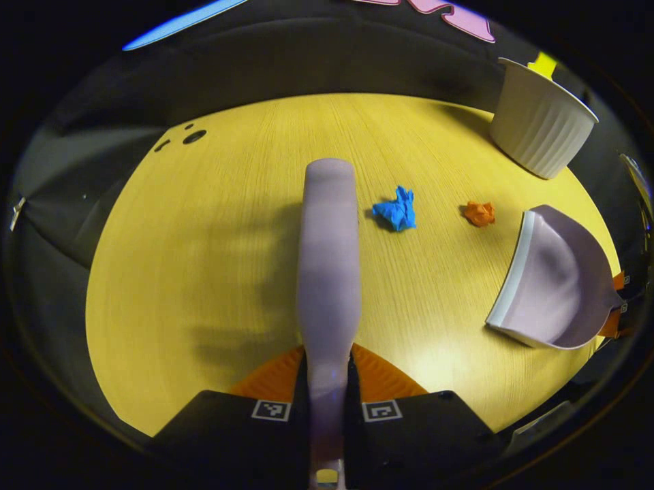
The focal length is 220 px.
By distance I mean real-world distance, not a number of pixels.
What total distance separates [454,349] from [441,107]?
1.784 feet

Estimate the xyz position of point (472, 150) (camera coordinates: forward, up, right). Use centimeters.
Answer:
(27.9, 18.5, 24.8)

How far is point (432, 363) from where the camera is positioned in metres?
0.143

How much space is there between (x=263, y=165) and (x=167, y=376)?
0.305 meters

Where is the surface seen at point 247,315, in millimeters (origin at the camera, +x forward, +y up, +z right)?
(169, -68, -68)

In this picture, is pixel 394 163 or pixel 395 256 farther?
pixel 394 163

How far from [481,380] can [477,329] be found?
6.1cm

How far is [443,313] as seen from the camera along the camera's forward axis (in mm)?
164

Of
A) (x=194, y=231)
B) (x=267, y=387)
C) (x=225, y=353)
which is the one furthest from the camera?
(x=194, y=231)

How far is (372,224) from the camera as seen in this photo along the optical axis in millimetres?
210

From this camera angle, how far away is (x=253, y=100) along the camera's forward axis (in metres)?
0.366

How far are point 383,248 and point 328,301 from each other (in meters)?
0.107

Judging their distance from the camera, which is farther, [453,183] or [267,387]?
[453,183]

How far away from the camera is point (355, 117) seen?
318 mm

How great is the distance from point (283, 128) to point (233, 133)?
0.312ft

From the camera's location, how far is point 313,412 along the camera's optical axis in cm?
8.5

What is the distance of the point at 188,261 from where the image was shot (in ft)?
0.644

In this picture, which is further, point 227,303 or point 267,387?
point 227,303

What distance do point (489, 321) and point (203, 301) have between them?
0.896 feet

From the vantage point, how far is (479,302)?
0.165 m

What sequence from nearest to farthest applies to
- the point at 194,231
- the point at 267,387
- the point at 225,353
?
the point at 267,387, the point at 225,353, the point at 194,231

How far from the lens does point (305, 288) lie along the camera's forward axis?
0.372 ft

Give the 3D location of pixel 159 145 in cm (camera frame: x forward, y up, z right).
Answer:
(33.4, 25.8, -38.1)
